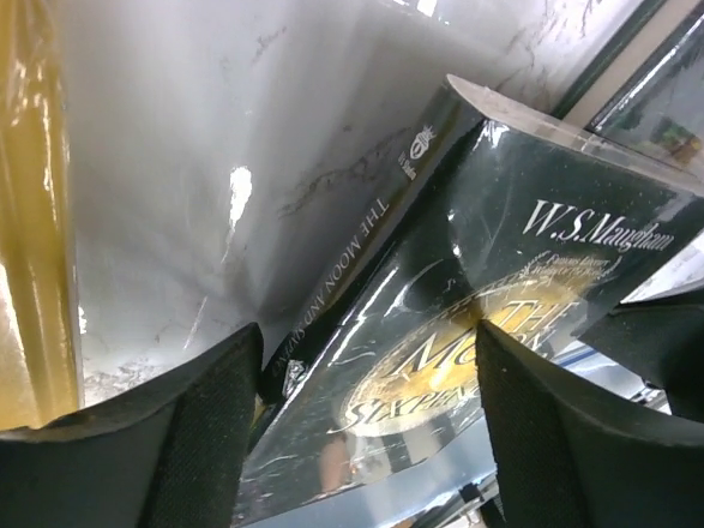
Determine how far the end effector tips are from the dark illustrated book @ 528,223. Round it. 6 cm
